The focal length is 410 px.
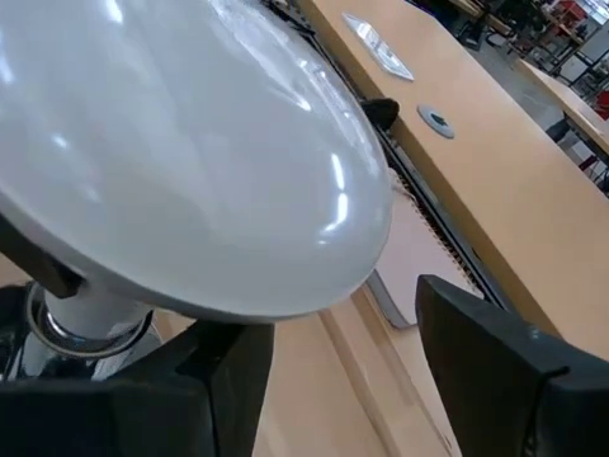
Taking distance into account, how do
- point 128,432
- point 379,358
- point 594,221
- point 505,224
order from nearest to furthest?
1. point 128,432
2. point 379,358
3. point 505,224
4. point 594,221

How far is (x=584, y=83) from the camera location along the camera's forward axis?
3.674 meters

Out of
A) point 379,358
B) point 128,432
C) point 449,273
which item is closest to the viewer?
point 128,432

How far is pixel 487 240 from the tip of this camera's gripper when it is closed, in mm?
427

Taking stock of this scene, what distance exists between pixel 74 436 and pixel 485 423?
6.7cm

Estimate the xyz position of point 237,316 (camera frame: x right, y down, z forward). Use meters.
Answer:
(-0.012, 0.016, 0.075)

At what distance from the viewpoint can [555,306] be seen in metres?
0.456

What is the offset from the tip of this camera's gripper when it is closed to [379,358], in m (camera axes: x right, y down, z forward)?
(0.044, 0.078, 0.195)

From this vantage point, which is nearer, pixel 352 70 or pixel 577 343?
pixel 577 343

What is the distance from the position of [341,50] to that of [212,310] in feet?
2.089

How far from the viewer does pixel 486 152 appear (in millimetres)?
683

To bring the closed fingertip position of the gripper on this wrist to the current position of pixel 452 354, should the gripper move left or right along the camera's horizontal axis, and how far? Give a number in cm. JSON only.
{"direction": "right", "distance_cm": 1.9}

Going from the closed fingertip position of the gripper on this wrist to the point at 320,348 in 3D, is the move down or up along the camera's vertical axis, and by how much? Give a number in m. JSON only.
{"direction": "down", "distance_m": 0.064}

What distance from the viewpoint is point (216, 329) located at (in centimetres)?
7.4

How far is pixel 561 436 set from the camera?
0.055 metres

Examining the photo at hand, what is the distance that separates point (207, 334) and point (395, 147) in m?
0.483

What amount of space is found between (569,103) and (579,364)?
7.983 feet

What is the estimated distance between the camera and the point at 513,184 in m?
0.656

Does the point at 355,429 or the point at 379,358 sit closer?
the point at 355,429

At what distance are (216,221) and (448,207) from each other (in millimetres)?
484

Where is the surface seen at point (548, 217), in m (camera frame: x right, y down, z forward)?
(0.385, -0.017, 0.640)

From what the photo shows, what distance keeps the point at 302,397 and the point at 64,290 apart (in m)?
0.179

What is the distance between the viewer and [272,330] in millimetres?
97

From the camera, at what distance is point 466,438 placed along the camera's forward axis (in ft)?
0.264

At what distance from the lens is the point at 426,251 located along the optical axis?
404 mm

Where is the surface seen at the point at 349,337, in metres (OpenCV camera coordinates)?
(0.033, 0.080, 0.302)

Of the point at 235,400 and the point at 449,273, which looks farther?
the point at 449,273
